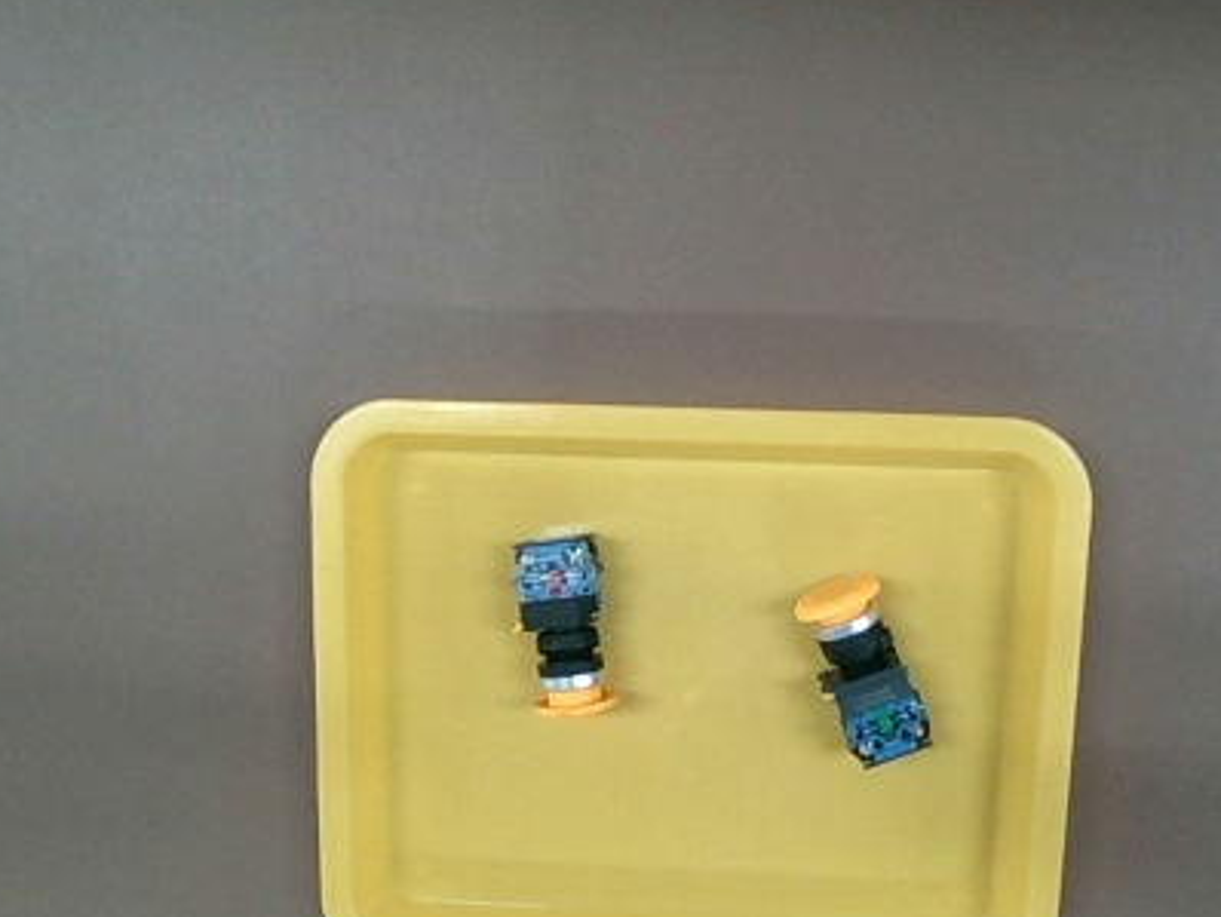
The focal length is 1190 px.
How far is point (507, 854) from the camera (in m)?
0.564
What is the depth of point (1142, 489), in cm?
52.1
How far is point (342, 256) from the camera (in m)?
0.529
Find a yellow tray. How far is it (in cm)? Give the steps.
Pixel: (691, 838)
Edges: (320, 692), (1071, 713)
Size in the image = sqrt((1071 - 320)^2 + (713 - 692)^2) = 751 px
Real size ≈ 32.9 cm
Distance from the camera = focal length * real size / size in the image = 1190 * 32.9 / 751 = 52.1 cm
